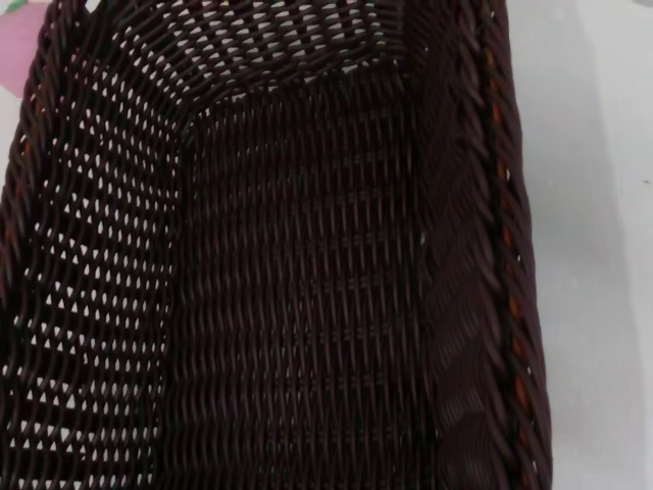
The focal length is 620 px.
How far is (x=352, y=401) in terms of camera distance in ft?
0.989

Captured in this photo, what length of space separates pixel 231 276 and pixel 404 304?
4.02 inches

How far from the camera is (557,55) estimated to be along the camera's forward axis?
12.60 inches

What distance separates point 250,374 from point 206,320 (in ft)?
0.140

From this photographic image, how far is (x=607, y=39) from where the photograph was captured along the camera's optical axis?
12.33 inches

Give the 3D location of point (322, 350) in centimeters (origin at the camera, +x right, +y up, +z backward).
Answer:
(-0.5, -5.3, -31.5)

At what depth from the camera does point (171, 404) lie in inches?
13.12

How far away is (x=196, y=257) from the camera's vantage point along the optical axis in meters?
0.360

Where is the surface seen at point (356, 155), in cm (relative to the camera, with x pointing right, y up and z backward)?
(1.3, 5.1, -34.8)

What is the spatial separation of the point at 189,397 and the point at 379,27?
22.5 centimetres

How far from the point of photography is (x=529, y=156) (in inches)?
12.06

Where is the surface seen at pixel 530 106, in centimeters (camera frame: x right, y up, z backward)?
(10.0, 7.1, -31.6)

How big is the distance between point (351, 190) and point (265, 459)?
5.79 inches

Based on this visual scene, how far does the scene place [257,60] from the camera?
0.367 meters

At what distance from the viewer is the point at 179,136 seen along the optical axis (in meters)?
0.389

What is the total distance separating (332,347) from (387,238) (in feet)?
0.208

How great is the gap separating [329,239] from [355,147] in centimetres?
5.6

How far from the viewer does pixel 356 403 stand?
11.83 inches
